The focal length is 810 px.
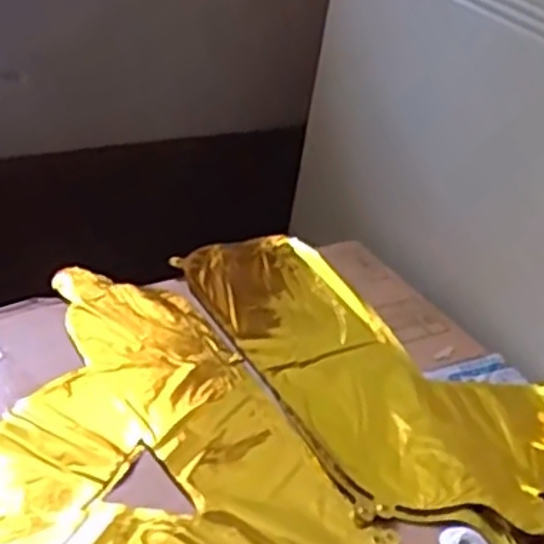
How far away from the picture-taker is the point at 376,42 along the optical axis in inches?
40.72

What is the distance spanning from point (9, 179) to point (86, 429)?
54.3 cm

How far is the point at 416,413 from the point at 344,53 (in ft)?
1.79

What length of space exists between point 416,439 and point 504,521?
3.51 inches

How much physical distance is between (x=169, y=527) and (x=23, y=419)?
14.3cm

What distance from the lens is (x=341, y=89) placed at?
1.07 meters

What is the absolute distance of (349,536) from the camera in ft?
1.82

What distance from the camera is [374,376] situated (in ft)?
2.27

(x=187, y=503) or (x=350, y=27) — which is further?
(x=350, y=27)

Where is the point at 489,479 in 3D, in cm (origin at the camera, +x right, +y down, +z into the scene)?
(16.2, 15.6, 61.5)

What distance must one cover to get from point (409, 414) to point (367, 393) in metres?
0.04

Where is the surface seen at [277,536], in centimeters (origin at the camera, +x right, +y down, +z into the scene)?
(0.4, 17.9, 54.6)

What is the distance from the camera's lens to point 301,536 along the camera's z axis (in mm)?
549

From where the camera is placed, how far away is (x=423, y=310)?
2.643ft

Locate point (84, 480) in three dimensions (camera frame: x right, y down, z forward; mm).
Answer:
(-130, 145, 554)

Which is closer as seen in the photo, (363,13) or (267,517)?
(267,517)

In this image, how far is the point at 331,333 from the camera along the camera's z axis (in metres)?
0.75

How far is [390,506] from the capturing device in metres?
0.58

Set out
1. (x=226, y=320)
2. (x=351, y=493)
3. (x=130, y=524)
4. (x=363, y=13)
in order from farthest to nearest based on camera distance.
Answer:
1. (x=363, y=13)
2. (x=226, y=320)
3. (x=351, y=493)
4. (x=130, y=524)

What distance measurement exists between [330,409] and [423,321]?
0.599 ft

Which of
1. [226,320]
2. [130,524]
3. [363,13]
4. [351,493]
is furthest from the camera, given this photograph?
[363,13]

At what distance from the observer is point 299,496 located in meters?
0.58
